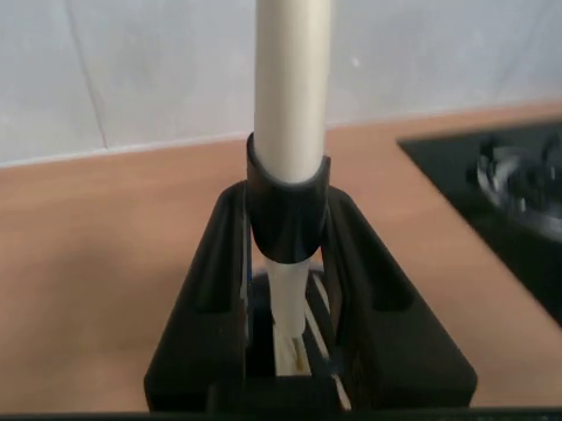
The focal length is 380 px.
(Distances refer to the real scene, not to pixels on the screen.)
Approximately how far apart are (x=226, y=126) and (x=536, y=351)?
54.0 cm

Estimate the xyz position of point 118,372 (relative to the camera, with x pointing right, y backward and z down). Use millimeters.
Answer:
(-162, -366, 163)

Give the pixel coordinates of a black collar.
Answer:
(288, 215)

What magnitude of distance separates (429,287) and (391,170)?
0.232 meters

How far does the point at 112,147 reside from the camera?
0.600 meters

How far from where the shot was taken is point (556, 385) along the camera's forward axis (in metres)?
0.432

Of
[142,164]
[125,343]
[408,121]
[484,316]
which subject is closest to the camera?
[125,343]

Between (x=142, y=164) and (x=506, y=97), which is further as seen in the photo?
(x=506, y=97)

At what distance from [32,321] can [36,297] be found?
2.9cm

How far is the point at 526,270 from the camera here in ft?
1.739

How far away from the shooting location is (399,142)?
71.5 centimetres

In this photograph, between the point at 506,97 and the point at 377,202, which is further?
the point at 506,97

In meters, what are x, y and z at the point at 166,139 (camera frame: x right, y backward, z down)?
(-0.192, -0.626, -0.119)

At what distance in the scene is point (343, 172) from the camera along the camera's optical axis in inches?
24.73

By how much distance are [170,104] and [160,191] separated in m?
0.147

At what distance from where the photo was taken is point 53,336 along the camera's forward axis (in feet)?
1.244

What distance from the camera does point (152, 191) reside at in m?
0.544

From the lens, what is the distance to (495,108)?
33.07 inches
